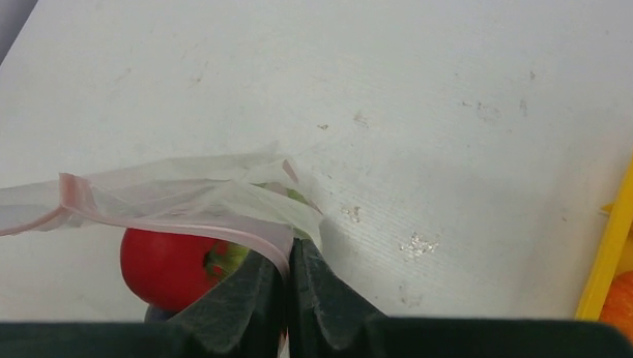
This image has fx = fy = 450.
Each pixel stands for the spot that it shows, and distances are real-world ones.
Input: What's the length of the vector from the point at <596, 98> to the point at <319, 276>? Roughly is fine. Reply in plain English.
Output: Roughly 42 centimetres.
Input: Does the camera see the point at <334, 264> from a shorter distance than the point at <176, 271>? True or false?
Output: false
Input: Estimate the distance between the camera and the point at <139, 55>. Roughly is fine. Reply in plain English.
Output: Maybe 54 centimetres.
